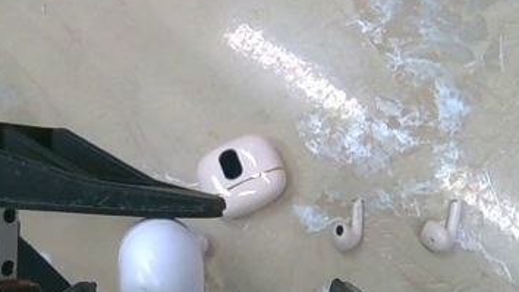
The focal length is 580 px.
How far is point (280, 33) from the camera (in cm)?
36.6
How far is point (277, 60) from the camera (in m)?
0.365
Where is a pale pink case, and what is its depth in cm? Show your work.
Location: (242, 170)
Endpoints: (225, 143), (258, 208)
Size in pixels = sqrt((258 - 225)**2 + (208 - 143)**2) = 73 px
Actual size ~ 4.4 cm
Distance from the camera = focal length * actual size / size in pixels = 580 * 4.4 / 73 = 35.0 cm
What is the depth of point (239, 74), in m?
0.374
